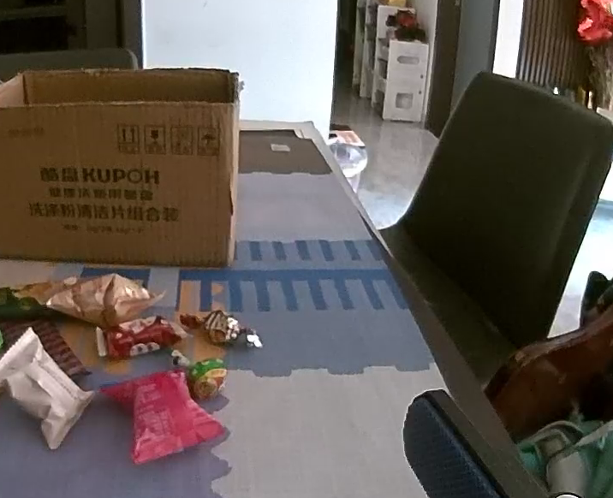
Between point (x=470, y=14) and the pink packet @ (x=169, y=417), the more distant from the lens is point (x=470, y=14).
Given point (x=184, y=425) and point (x=312, y=176), the farther one from the lens is point (x=312, y=176).
The distance from the camera to the white crinkled pouch @ (x=40, y=388) is 27.4 cm.
Comparing how far point (x=187, y=92) and point (x=127, y=176) are from the camera, the nearer is point (x=127, y=176).
From the white crinkled pouch @ (x=40, y=388) to point (x=127, y=176) it is 20.1 cm.
Measured point to point, point (x=312, y=176) and the pink packet @ (x=169, y=417) are 46.0 cm apart.
Measured in 3D, the distance from point (x=470, y=14) to point (x=187, y=92) is 340.6 cm.
